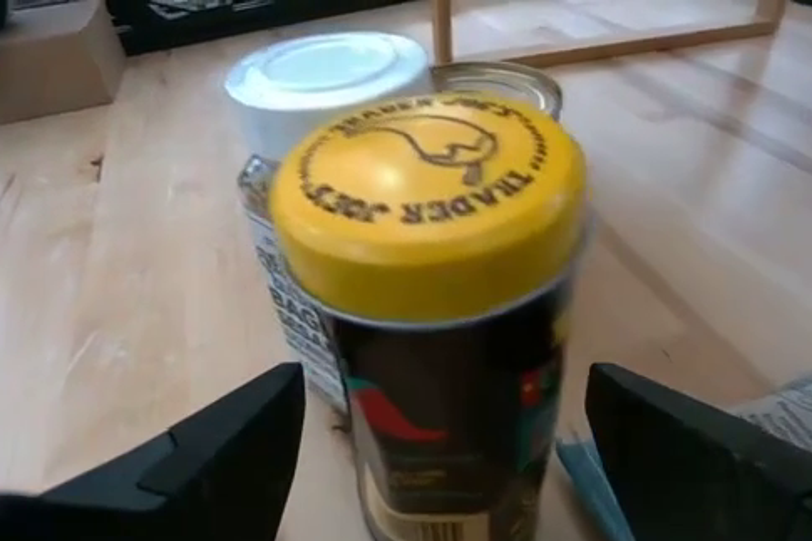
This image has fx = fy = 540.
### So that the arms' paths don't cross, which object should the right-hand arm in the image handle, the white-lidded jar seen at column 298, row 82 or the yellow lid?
the yellow lid

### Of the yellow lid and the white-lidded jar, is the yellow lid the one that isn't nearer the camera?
no

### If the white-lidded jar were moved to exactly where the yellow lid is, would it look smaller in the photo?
no

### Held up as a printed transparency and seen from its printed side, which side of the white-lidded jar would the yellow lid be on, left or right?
right

